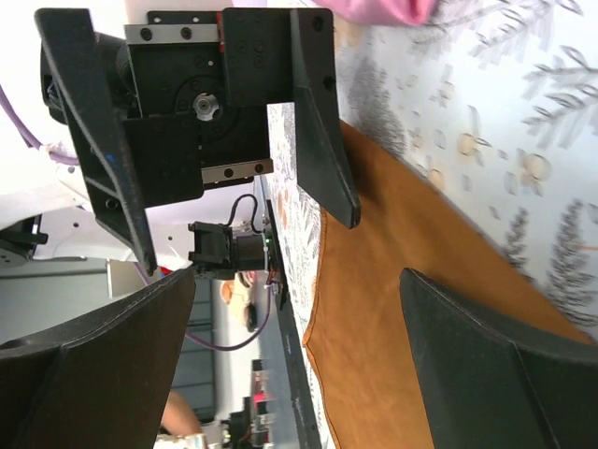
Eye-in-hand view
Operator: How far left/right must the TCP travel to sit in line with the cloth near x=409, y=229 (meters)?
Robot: 0.054 m right.
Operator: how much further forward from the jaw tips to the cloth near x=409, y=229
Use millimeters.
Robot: Around 32 mm.
